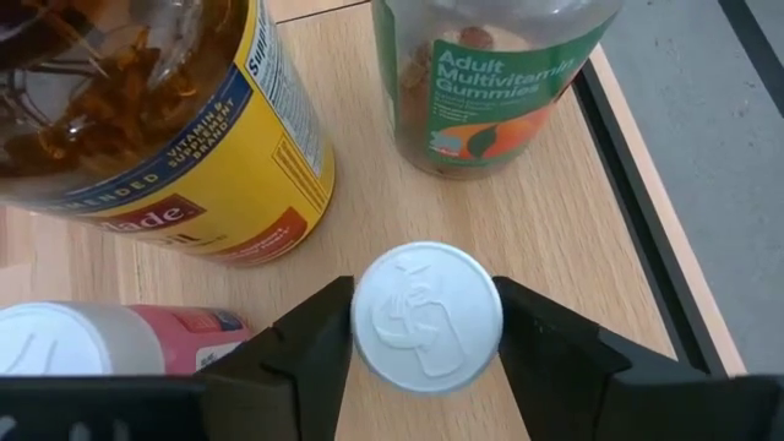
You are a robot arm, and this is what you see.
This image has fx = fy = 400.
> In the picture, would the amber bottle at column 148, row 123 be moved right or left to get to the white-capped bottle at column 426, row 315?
Right
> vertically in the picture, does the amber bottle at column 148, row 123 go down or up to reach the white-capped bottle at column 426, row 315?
Down
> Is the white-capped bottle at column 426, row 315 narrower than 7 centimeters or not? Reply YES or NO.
YES
